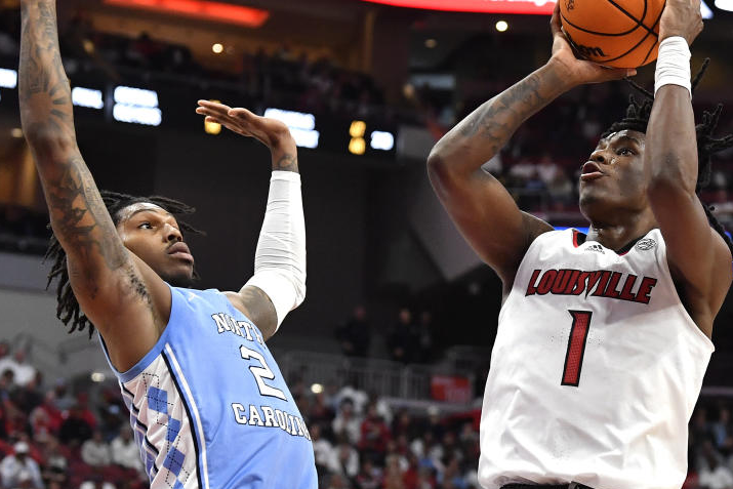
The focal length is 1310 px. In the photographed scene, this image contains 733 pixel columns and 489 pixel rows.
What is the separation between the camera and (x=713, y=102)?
27.3 metres

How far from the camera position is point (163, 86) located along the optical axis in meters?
23.3

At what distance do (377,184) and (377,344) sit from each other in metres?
3.82

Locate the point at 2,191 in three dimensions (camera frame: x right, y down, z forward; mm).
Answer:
(-7404, -1086, 27007)

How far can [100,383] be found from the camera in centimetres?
1882

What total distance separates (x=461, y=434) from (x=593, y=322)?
49.0 feet

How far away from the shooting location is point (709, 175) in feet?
14.7

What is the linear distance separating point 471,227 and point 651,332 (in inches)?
26.8

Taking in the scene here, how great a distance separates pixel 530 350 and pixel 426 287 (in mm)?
22684

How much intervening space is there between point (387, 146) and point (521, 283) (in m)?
20.6

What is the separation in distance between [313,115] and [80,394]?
27.4ft

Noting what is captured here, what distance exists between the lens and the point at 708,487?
16.8m

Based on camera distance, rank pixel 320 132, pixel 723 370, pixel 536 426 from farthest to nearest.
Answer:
pixel 320 132 → pixel 723 370 → pixel 536 426

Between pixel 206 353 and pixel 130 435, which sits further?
pixel 130 435

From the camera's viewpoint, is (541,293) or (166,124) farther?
(166,124)

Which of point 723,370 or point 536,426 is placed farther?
point 723,370

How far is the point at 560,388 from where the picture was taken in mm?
3843

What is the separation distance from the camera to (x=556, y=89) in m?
4.16

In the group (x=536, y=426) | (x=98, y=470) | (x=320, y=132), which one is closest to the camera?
(x=536, y=426)

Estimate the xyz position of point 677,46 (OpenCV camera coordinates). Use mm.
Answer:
(918, -585, 3847)

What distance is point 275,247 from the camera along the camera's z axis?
4997 mm

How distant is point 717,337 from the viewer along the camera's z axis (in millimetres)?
22905

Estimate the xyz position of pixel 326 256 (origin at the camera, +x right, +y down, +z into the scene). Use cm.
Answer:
(-83, 25, 2724)
